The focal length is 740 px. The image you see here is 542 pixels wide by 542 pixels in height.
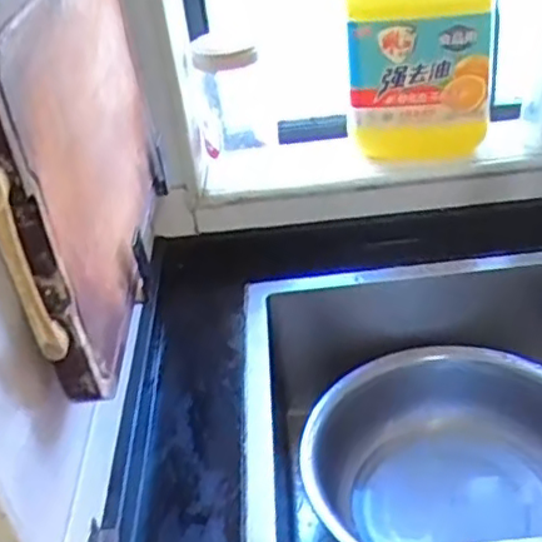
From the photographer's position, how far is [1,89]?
0.395 metres

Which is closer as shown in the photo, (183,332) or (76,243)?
(76,243)

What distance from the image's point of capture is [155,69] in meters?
0.804

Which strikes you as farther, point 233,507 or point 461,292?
point 461,292

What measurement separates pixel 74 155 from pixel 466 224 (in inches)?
22.20

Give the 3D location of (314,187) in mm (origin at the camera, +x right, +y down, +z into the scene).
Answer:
(53, -100, 887)

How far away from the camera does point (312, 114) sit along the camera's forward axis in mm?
981

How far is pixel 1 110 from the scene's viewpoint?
15.55 inches

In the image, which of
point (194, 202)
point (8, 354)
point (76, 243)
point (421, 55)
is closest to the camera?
point (8, 354)

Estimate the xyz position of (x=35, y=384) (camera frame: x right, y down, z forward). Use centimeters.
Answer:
(-14.9, 7.2, 47.9)

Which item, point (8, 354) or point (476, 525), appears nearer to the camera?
point (8, 354)

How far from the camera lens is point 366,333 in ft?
3.068

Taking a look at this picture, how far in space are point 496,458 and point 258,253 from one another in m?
0.390

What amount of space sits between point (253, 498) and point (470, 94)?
1.693 feet

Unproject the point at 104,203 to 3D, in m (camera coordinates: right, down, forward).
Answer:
(-0.129, -0.052, 0.582)

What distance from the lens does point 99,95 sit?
0.596 meters

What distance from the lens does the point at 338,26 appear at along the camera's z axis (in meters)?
0.825

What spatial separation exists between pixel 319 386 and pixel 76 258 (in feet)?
1.819

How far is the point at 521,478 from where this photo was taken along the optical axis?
87.4 centimetres

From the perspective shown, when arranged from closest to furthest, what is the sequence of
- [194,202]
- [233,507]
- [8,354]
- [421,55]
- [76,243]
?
[8,354], [76,243], [233,507], [421,55], [194,202]

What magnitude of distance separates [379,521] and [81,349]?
0.507m

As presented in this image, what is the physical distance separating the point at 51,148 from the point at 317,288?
1.552 ft

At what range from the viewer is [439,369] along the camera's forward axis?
3.032ft
